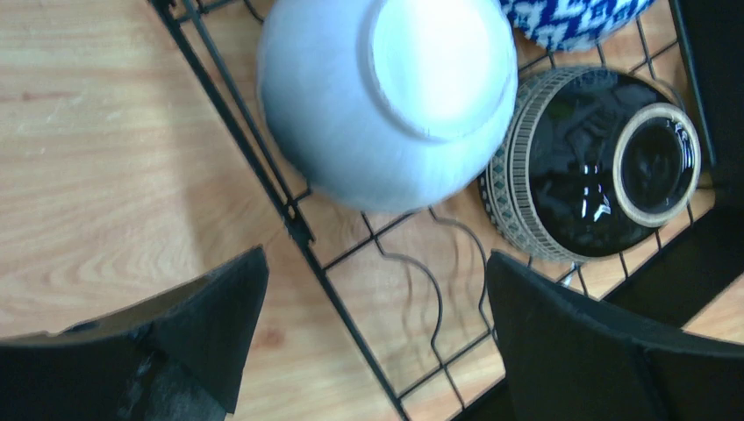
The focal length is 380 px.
Compared with the jaws, the black patterned bowl near (590, 175) is off to the right.
Along the tool axis, the black patterned bowl near (590, 175) sits beyond the tool tip by 1.5 inches.
The along-axis distance from the fingertips to the white bowl near (389, 72) works out to 1.2 inches.
The side-to-side move that centers the gripper on the white bowl near (389, 72) is 0.2 inches to the right.
I need to move sideways to line up with the rack near (259, 158), and the move is 2.4 inches to the left.
